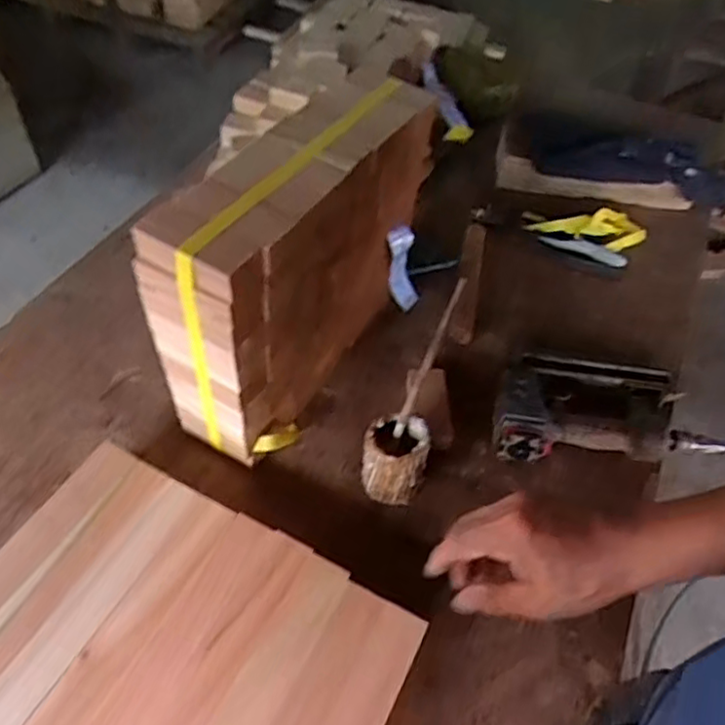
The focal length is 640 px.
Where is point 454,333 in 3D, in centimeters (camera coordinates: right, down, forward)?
(12.4, -3.9, 85.9)

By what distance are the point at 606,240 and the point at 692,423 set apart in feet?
3.880

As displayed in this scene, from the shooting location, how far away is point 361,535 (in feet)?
2.328

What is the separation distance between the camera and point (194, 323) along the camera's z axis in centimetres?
56.1

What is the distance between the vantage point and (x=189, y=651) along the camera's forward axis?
21.78 inches

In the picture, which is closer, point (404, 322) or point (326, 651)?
point (326, 651)

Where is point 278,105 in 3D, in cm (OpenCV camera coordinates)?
(-13.8, -42.0, 104.2)

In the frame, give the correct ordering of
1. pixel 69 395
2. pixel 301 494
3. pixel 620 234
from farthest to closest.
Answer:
1. pixel 620 234
2. pixel 69 395
3. pixel 301 494

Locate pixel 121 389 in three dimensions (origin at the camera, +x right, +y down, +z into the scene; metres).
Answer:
(-0.306, 0.034, 0.809)

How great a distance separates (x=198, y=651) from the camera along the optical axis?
554 millimetres

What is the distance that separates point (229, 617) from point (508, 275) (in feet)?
2.064

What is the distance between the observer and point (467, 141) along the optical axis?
1.265 meters

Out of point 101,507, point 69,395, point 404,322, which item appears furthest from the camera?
point 404,322

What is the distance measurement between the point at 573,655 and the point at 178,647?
371 millimetres

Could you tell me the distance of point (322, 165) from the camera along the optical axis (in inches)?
23.19

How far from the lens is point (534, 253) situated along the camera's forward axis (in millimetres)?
993

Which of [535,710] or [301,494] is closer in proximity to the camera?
[535,710]

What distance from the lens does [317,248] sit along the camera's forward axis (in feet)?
2.097

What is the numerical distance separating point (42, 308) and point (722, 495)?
861mm

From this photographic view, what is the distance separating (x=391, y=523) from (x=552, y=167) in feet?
2.435

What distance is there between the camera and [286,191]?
0.544 meters

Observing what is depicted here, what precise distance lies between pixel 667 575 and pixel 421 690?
280mm

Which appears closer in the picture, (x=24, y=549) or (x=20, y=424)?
(x=24, y=549)
